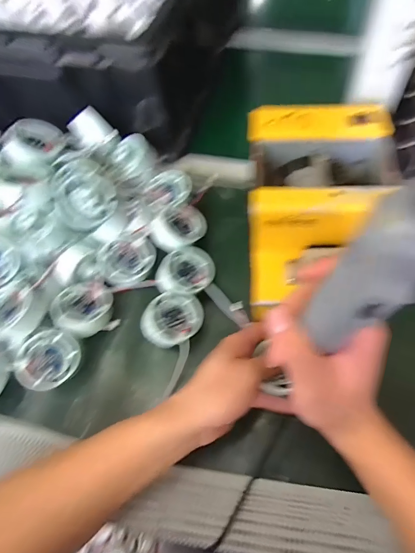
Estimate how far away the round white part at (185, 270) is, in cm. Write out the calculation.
Endpoints: (155, 272), (215, 272)
True size ≈ 6.9 cm
Size in the image = 215 − 155 = 60 px
Focal length ≈ 340 px
Distance = focal length × true size / size in the image = 340 × 6.9 / 60 = 39.1 cm
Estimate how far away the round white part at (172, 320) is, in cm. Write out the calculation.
Endpoints: (140, 320), (203, 320)
True size ≈ 6.8 cm
Size in the image = 203 − 140 = 63 px
Distance = focal length × true size / size in the image = 340 × 6.8 / 63 = 36.7 cm
